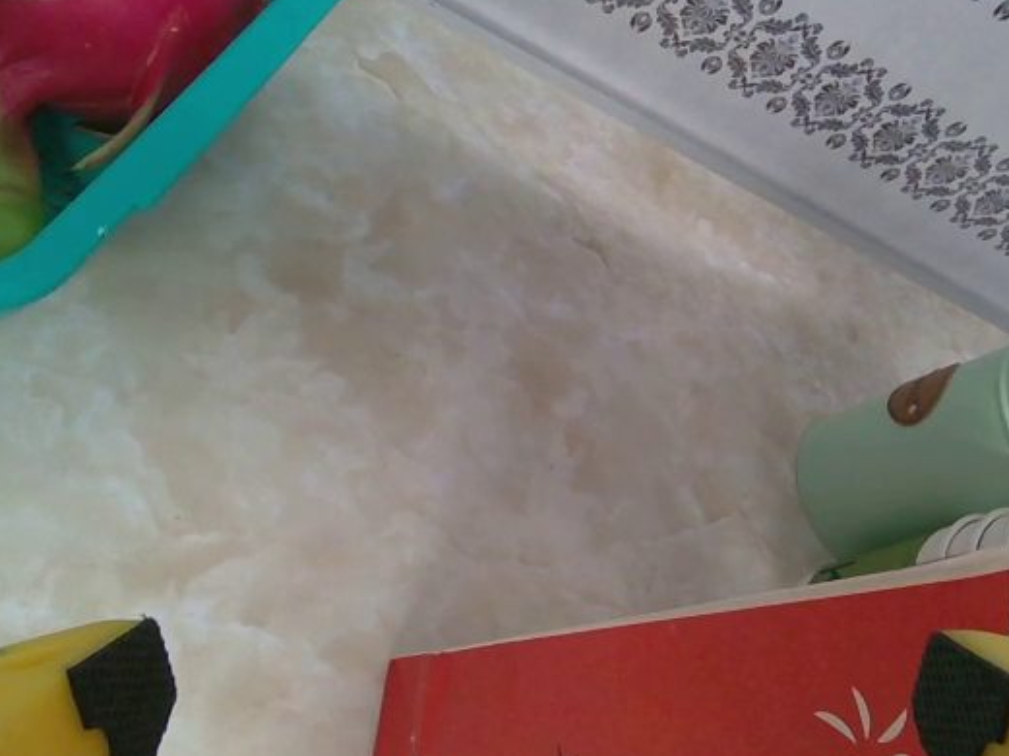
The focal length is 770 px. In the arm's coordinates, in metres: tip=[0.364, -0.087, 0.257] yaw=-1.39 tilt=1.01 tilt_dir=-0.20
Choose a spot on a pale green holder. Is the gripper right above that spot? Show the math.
Pale green holder: pixel (880, 481)
Where the gripper would land: (210, 716)
Error right in the image ≈ 0.324 m
Error up in the image ≈ 0.130 m
Image right, in the arm's axes = (cos(yaw), sin(yaw)) = (cos(-1.39), sin(-1.39)) = (0.180, -0.984)
Image up, in the arm's axes = (-sin(yaw), cos(yaw)) = (0.984, 0.180)
Move = error right * image right + error up * image up = 0.324 * (0.180, -0.984) + 0.130 * (0.984, 0.180) = (0.186, -0.295) m
Target = tip + move = (0.364, -0.087) + (0.186, -0.295) = (0.550, -0.382) m
Length of the move = sqrt(0.186^2 + (-0.295)^2) = 0.349 m
Lined up (within 0.02 m)? 0.349 >= 0.02, so no
